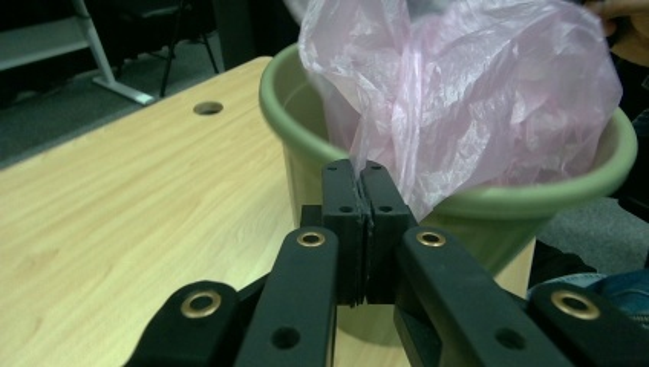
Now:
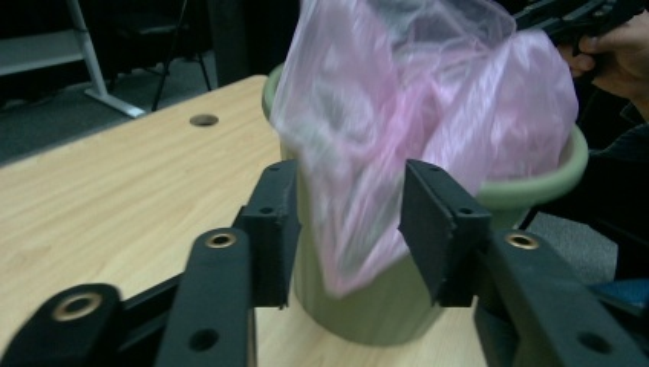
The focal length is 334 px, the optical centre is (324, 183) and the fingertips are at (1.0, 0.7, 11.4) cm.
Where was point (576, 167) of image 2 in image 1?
[623, 162]
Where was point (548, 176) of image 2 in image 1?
[590, 174]
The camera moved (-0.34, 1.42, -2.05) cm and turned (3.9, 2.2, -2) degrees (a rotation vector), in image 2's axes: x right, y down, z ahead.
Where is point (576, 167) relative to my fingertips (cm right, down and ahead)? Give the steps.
In image 1: (623, 162)
Lens distortion: small
Corrected for the turn = (623, 162) rotated by (-3.9, -2.2, 2) degrees = (601, 195)
Shift in y = 195 - 167 = 28 px
Pixels from centre = 195 - 183 = 12 px
Depth = (focal length * move down - pixels from centre * move ahead) / shift = (334 * 1.42 - 12 * (-2.05)) / 28 = (474.28 - (-24.6)) / 28 = 498.88 / 28 = 17.8 cm
Right of the camera ~ 13.6 cm
Down from the camera ~ -0.9 cm
From the fingertips = (right, down, depth) - fingertips = (13.6, -0.9, 17.8) - (1.0, 0.7, 11.4) = (12.6, -1.6, 6.4) cm
Between the fingers? no
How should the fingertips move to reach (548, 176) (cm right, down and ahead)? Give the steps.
In image 1: (590, 174)
Lens distortion: small
Corrected for the turn = (590, 174) rotated by (-3.9, -2.2, 2) degrees = (570, 205)
Shift in y = 205 - 176 = 29 px
Pixels from centre = 205 - 183 = 22 px
Depth = (focal length * move down - pixels from centre * move ahead) / shift = (334 * 1.42 - 22 * (-2.05)) / 29 = (474.28 - (-45.1)) / 29 = 519.38 / 29 = 17.9 cm
Right of the camera ~ 12.2 cm
Down from the camera ~ -0.4 cm
From the fingertips = (right, down, depth) - fingertips = (12.2, -0.4, 17.9) - (1.0, 0.7, 11.4) = (11.2, -1.1, 6.5) cm
Between the fingers? no
